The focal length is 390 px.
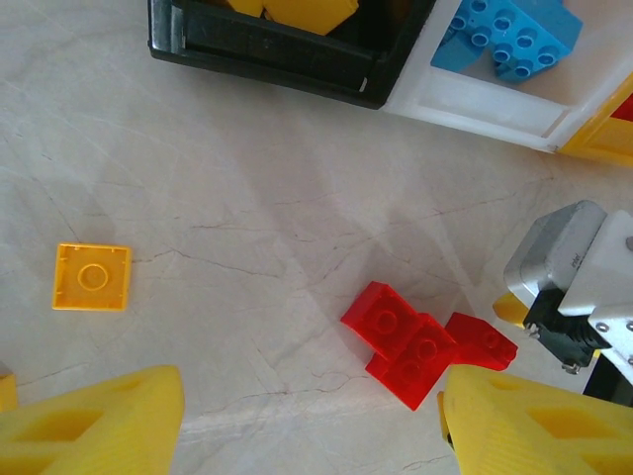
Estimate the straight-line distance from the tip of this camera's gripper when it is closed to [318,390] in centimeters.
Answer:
14.8

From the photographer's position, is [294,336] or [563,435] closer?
[563,435]

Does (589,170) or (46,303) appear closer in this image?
(46,303)

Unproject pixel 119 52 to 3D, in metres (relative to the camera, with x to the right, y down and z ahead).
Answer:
(-0.100, -0.097, 0.201)

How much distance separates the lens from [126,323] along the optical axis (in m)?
0.202

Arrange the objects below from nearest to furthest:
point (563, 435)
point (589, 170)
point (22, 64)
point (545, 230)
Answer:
point (563, 435) < point (545, 230) < point (22, 64) < point (589, 170)

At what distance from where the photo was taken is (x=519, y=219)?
0.270 meters

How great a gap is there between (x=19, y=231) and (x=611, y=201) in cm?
38.8

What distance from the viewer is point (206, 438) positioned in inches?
8.35

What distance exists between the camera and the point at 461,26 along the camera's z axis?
0.207 metres

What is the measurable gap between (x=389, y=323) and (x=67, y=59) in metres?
0.219

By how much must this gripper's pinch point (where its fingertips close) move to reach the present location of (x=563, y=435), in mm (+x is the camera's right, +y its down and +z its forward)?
(45, 0, -23)

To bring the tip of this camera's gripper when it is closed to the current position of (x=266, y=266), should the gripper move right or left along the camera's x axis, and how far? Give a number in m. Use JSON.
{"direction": "left", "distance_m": 0.026}

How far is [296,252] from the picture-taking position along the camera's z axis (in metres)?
0.226

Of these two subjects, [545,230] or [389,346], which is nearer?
[545,230]

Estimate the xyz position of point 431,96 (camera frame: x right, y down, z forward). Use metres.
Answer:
(0.064, -0.076, 0.206)

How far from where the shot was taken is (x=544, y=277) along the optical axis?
0.131 metres

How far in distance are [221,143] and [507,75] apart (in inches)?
7.36

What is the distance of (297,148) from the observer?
8.93 inches

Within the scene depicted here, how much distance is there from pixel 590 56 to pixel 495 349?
17.6 centimetres

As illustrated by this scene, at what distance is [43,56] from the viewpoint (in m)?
0.192

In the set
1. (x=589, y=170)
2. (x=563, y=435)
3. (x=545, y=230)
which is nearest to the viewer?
(x=563, y=435)

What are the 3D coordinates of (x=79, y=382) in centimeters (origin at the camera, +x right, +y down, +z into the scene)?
(-11.8, 7.3, 19.5)

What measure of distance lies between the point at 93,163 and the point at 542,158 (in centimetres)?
28.9

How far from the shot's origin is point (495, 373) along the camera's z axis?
0.083 m

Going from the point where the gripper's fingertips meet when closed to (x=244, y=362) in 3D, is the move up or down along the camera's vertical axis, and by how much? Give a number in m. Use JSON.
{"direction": "down", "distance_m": 0.034}

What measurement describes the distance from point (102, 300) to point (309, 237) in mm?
112
